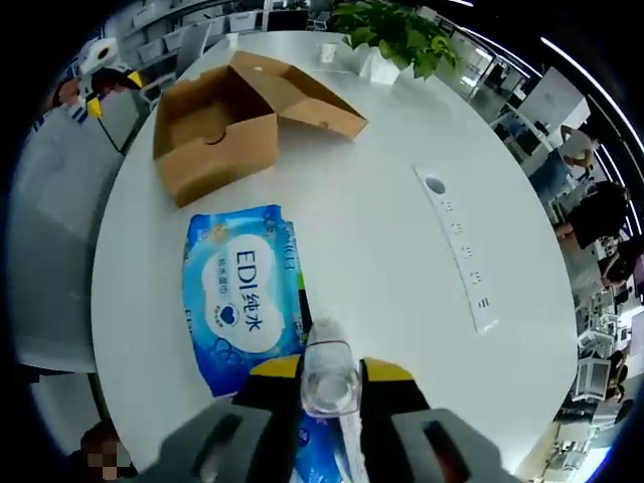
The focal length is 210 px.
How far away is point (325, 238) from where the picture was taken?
25.2 cm

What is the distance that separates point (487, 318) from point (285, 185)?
1.180 feet

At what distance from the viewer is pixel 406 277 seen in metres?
0.25

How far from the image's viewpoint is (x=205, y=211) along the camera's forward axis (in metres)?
0.24

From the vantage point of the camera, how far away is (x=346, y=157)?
308mm

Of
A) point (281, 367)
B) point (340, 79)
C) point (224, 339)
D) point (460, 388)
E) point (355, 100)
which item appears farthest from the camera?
point (340, 79)

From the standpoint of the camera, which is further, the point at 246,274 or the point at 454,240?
the point at 454,240

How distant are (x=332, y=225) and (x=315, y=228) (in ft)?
0.07

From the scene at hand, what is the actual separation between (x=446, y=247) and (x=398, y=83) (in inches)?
24.70

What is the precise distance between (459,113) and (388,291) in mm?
741

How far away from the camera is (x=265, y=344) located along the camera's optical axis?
0.560ft

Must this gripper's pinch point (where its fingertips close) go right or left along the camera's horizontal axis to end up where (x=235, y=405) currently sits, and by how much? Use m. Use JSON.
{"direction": "left", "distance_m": 0.044}

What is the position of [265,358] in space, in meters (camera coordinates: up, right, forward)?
(-0.088, -0.059, 0.168)

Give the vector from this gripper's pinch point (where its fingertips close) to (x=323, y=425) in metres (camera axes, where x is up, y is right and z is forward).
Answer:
(-0.083, -0.018, 0.010)

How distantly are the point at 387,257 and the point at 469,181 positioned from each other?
293mm

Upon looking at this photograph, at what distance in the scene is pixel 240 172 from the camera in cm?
25.2

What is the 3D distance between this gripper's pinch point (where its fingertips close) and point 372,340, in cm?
10.4

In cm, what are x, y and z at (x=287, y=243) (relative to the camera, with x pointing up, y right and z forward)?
(1.6, -4.2, 20.0)

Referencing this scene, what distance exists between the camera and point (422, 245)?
27.5cm

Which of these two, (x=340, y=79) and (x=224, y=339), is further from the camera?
(x=340, y=79)

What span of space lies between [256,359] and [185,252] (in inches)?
5.02

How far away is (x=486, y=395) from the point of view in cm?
21.1

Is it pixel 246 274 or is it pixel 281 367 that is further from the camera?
pixel 246 274

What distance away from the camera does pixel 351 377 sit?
8.6cm

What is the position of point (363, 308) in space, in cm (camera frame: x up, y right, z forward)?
(-5.5, 3.6, 23.1)

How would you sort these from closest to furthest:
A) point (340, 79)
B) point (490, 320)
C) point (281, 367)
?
point (281, 367) → point (490, 320) → point (340, 79)

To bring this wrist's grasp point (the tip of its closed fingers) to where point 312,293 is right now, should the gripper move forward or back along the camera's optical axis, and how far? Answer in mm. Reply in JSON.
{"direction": "forward", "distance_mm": 99}
